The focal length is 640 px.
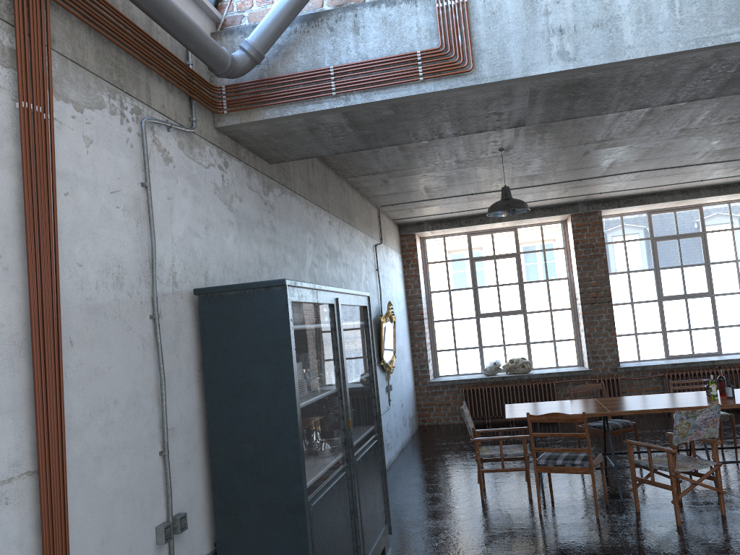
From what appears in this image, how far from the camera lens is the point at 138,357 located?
10.4ft

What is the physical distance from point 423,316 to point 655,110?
21.7 ft

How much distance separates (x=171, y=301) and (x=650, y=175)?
8573 millimetres

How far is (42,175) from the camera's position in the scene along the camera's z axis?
257 centimetres

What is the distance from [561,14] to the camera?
3.94 metres

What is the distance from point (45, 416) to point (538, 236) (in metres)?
11.4

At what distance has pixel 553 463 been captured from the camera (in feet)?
20.4

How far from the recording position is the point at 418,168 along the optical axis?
803cm

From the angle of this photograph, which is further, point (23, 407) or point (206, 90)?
point (206, 90)

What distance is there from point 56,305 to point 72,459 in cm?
64

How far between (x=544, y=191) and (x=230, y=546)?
827 centimetres

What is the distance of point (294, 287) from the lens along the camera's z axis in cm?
382

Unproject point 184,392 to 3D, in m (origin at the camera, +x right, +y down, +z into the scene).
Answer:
(-1.04, 0.64, 3.58)

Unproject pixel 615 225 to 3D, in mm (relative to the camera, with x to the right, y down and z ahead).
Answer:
(4785, -1008, 12499)

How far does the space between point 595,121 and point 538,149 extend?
3.36 ft

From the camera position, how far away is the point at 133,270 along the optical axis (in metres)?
3.21

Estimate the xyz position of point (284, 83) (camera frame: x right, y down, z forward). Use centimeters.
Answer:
(-57, -129, 426)

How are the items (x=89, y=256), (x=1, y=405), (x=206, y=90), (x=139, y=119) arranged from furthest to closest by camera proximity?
(x=206, y=90), (x=139, y=119), (x=89, y=256), (x=1, y=405)

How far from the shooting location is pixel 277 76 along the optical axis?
4260 millimetres

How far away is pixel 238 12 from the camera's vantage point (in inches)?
177

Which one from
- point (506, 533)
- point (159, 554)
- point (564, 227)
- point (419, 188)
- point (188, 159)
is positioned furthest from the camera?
point (564, 227)

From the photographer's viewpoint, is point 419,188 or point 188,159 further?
point 419,188

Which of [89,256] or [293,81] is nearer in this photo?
[89,256]
